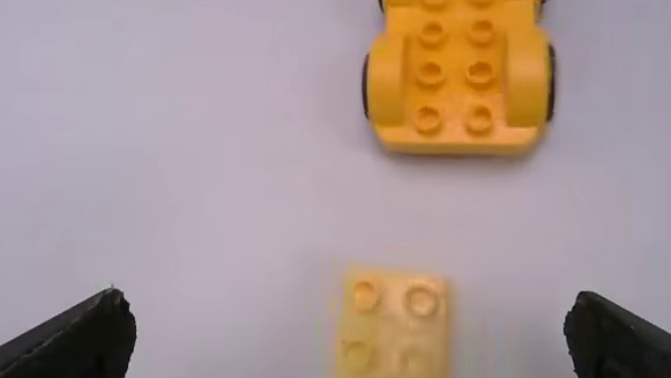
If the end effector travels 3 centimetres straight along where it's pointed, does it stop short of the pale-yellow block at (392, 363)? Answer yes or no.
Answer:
no
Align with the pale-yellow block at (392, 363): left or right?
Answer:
right
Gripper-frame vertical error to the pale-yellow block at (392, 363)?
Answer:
down 3.3 centimetres
